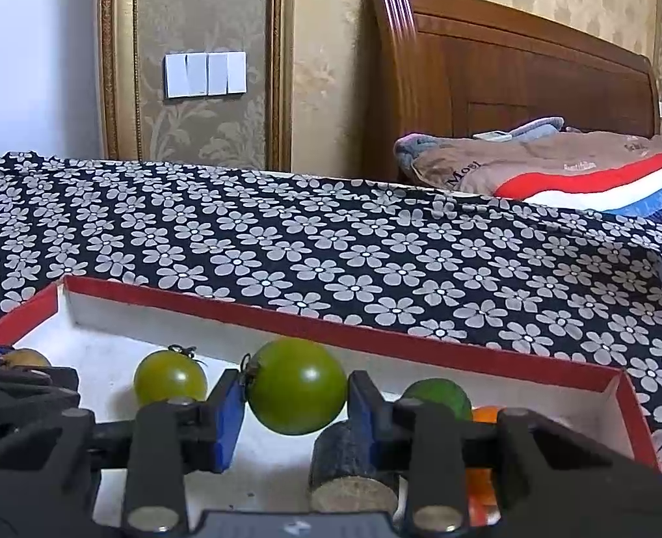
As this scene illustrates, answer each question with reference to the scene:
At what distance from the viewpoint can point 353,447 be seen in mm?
167

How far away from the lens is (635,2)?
69.65 inches

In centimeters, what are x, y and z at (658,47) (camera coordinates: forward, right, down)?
(196.9, 179.3, -116.6)

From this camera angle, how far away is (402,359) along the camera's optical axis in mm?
231

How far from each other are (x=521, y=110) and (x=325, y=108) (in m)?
0.65

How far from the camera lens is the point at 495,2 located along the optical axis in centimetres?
125.6

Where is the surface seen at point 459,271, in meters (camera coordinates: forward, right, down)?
(0.376, 0.102, 0.002)

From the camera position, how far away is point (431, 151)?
1.04 meters

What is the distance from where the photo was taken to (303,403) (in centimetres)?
13.4

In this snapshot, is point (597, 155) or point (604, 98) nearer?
point (597, 155)

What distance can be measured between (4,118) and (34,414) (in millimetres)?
956

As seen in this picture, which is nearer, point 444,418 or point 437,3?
point 444,418

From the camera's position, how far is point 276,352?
0.14 metres

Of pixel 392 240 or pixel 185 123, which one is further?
pixel 185 123

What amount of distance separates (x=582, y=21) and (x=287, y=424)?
6.794ft

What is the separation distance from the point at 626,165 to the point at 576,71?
48.4 centimetres

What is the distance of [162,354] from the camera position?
0.21 m
